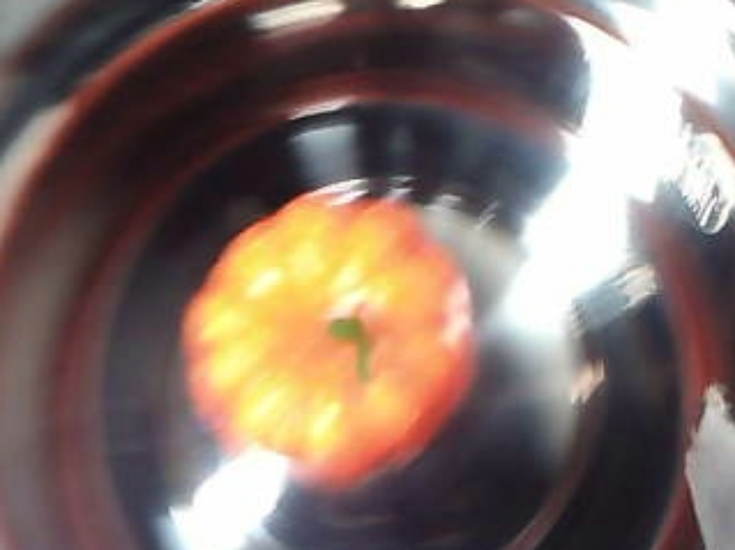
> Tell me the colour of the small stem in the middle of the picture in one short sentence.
The stem is green.
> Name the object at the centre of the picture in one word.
Pumpkin
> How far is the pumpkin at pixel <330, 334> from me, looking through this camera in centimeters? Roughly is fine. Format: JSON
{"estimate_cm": 27}
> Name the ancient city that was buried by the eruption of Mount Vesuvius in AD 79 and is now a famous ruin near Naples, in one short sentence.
The city was Pompeii.
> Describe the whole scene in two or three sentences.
A small orange pumpkin with a green stem sits inside a dark, shiny round container with reddish edges. Bright white reflections show on the container, and the picture is quite blurry.
